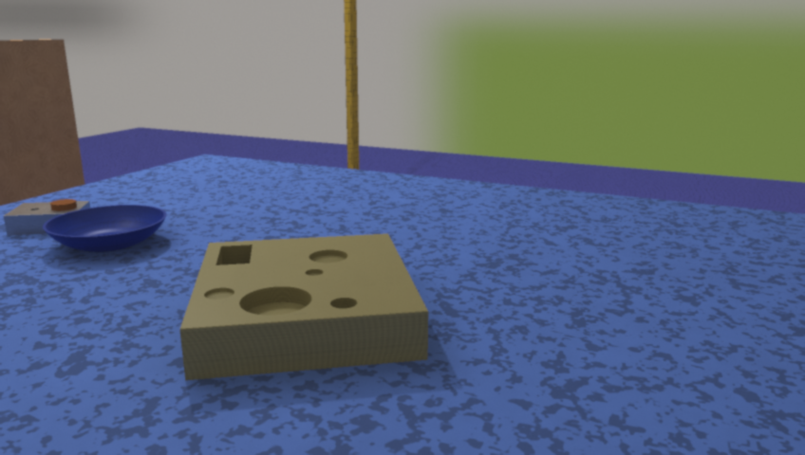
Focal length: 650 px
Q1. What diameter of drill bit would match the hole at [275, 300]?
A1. 5.4 cm

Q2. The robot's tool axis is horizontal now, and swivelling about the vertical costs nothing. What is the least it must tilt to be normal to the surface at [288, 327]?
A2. 0 degrees

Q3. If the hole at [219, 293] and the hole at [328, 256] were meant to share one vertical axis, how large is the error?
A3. 11.5 cm

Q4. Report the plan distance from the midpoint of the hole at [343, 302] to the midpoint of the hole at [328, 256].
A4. 10.7 cm

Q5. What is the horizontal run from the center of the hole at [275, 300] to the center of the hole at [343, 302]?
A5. 5.2 cm

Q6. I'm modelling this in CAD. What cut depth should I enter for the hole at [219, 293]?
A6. 0.3 cm

